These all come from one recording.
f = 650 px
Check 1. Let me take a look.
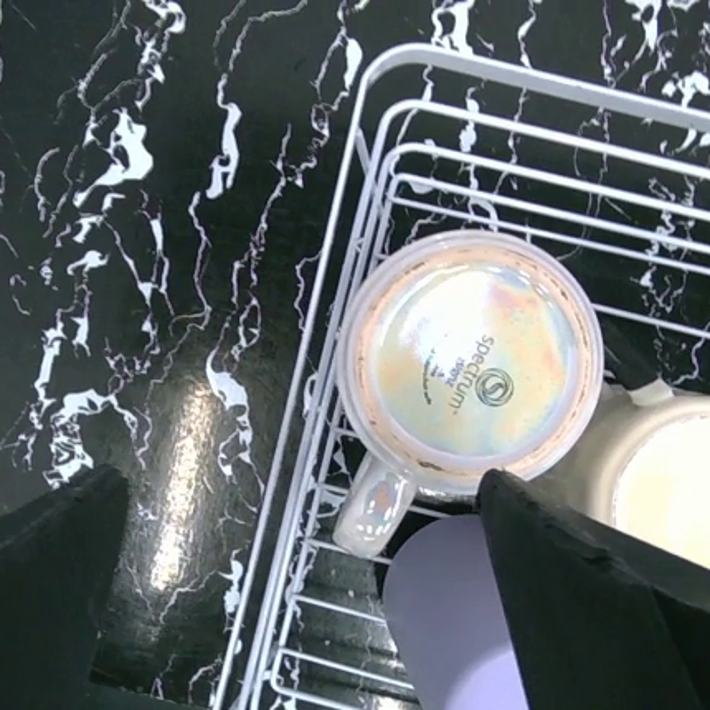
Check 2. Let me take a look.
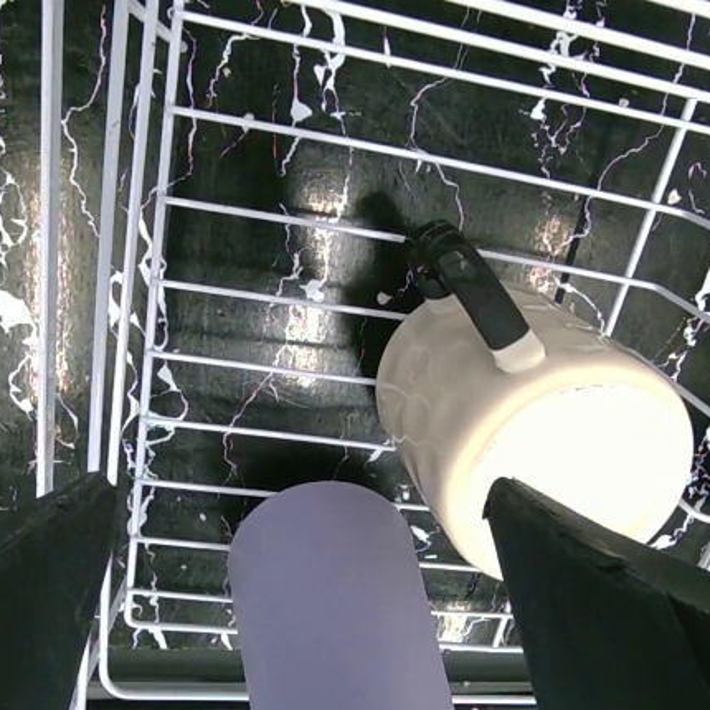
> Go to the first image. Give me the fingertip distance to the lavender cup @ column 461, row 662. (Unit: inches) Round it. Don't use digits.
four inches
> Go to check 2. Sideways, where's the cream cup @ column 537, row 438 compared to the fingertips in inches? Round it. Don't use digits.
right by three inches
